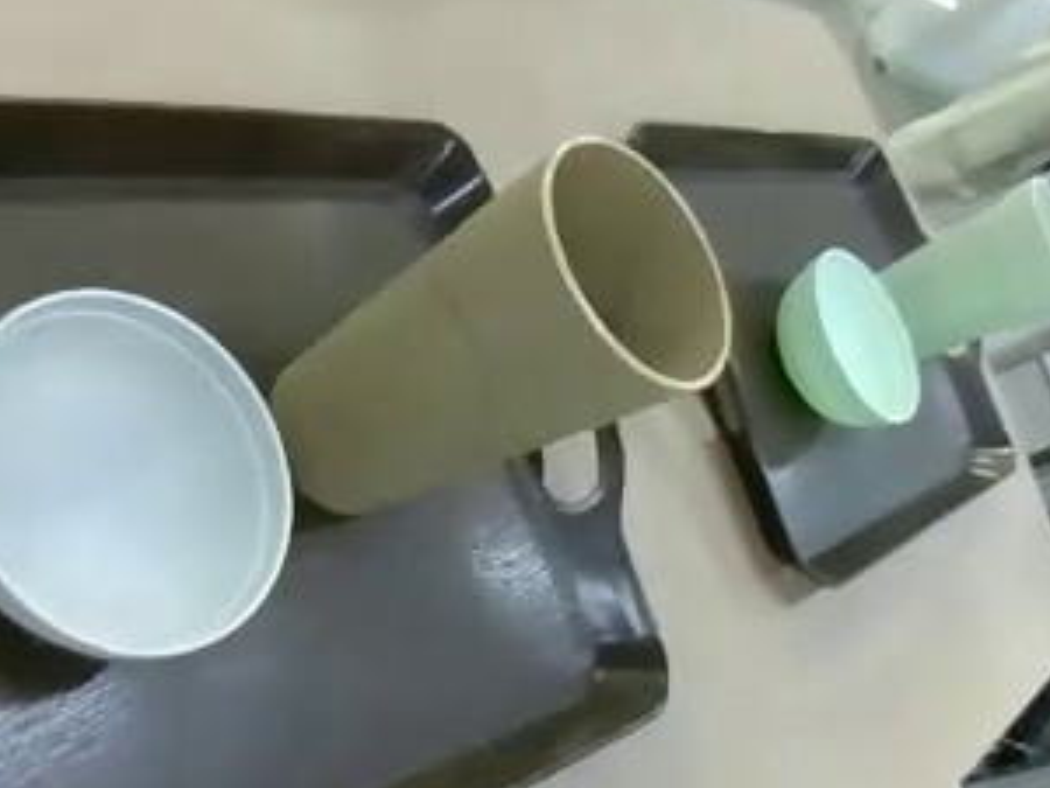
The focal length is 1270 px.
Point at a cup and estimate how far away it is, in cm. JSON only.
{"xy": [572, 306], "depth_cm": 38.2}
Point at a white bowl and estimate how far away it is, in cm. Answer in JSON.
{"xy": [113, 471], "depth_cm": 41.8}
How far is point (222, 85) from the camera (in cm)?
57.4
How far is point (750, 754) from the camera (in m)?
0.719
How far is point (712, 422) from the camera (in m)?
0.788
